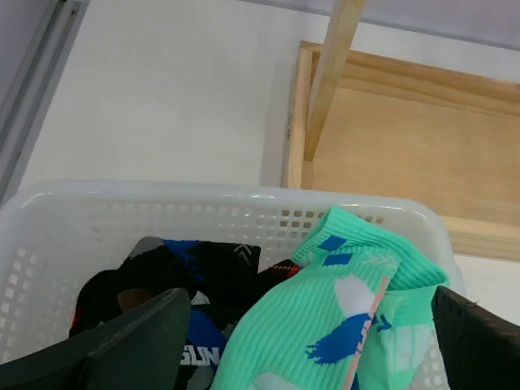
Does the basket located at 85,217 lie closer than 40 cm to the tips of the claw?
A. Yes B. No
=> A
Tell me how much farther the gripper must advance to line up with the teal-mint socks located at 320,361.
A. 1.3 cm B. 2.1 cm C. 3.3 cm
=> C
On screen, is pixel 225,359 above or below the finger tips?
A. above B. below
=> B
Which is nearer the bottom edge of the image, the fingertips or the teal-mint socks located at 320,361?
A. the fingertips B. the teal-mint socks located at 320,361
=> B
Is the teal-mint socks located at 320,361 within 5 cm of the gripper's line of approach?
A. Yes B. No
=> B
